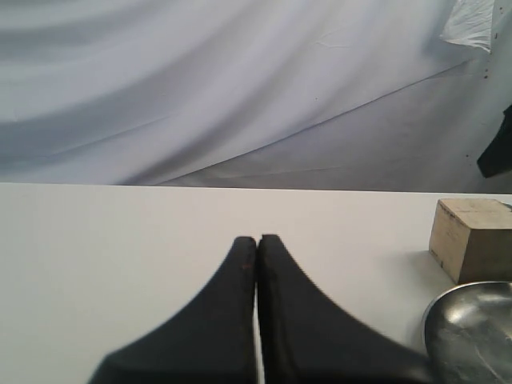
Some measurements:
How far away from the viewer does the cube @ (473, 241) sit? Answer in cm. A rough figure will do. Return JSON. Answer: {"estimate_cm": 42}
Tell me the along-axis distance from the gripper's tips to the plate @ (473, 337). Answer in cm. A rough figure will do. Return JSON. Answer: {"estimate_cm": 19}
Is the tool tip left of the cube @ (473, 241)? Return JSON. Answer: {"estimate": true}
In order to align with the plate @ (473, 337), should the arm translate left or right? Return JSON. Answer: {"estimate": "right"}
Give the up/down error between the gripper's forward axis and the plate @ (473, 337), measured in the wrist camera view. Answer in cm. A rough figure will do. Return JSON. Use signs: + is up. Answer: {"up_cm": -20}
